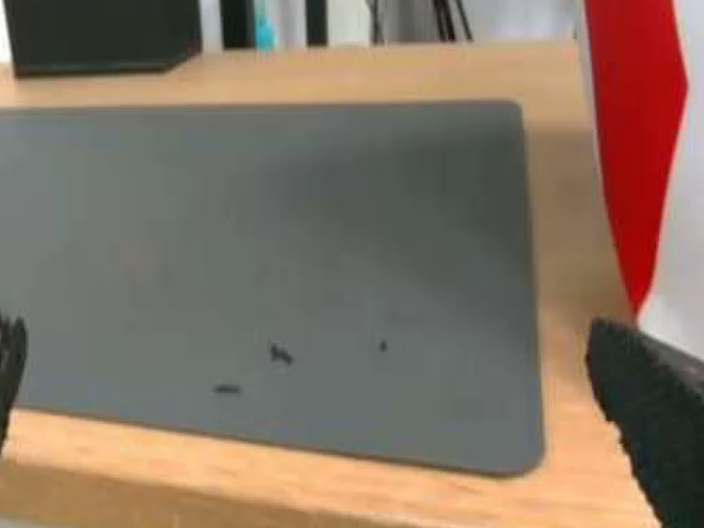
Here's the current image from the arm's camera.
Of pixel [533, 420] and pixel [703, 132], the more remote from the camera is pixel [533, 420].
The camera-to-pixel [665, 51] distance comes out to 23.9 centimeters.
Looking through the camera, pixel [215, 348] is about 30.5 centimeters away.
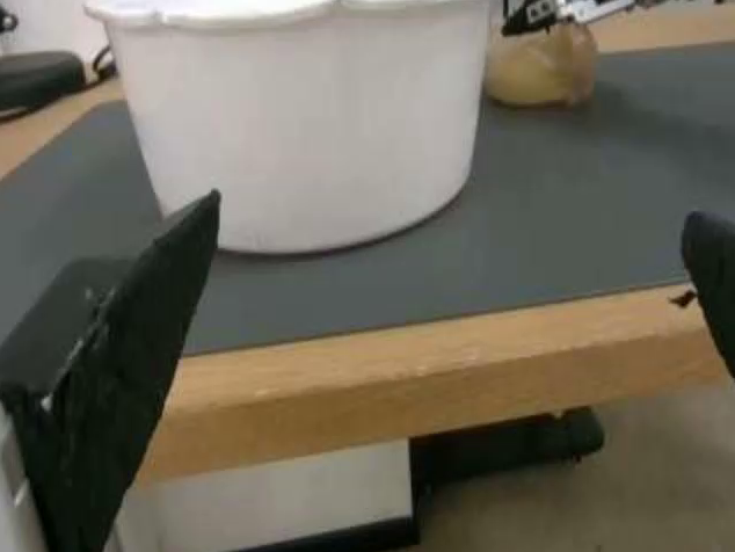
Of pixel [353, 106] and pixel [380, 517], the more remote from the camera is pixel [380, 517].
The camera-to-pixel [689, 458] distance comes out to 122.8 centimeters.
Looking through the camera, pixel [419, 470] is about 121.3 centimeters away.
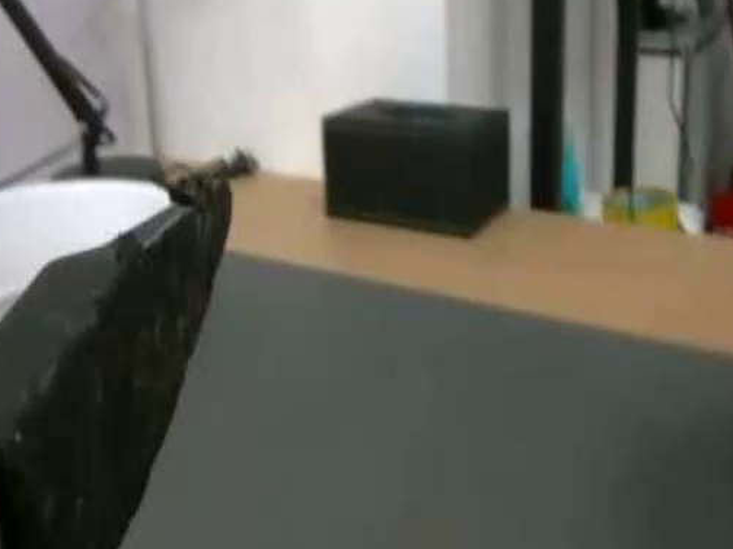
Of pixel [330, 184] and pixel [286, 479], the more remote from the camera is pixel [330, 184].
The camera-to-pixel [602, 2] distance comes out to 140.7 centimeters.
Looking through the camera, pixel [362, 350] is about 61.0 centimeters away.
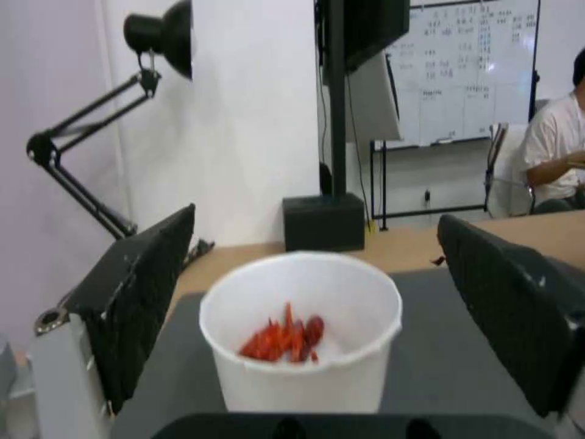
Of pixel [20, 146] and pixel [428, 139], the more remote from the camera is pixel [428, 139].
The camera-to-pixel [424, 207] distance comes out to 320.5 centimeters.
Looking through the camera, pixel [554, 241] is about 72.0 centimeters away.
